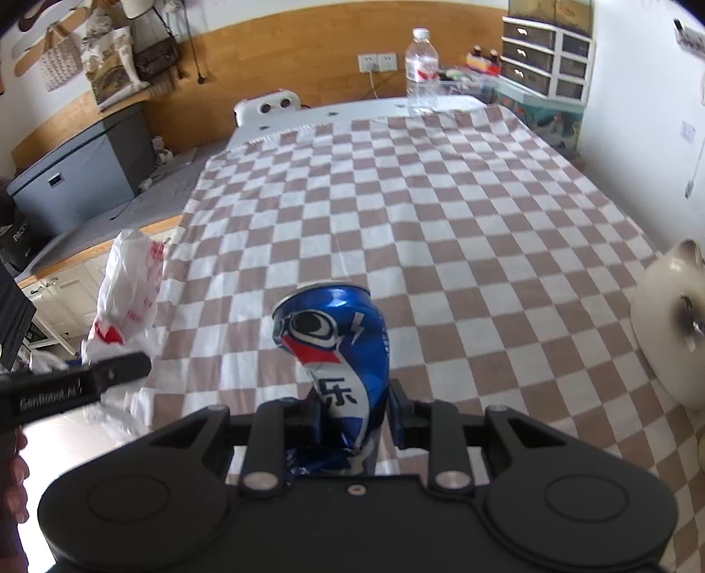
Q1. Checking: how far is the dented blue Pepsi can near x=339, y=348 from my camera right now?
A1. 111 mm

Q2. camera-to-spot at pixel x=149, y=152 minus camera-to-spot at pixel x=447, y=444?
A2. 1048 mm

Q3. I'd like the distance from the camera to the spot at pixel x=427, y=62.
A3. 517 mm

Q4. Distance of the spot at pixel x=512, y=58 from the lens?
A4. 865 mm

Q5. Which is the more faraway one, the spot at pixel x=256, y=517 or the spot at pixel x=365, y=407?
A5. The spot at pixel x=365, y=407

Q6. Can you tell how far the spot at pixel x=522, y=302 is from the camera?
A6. 300 mm

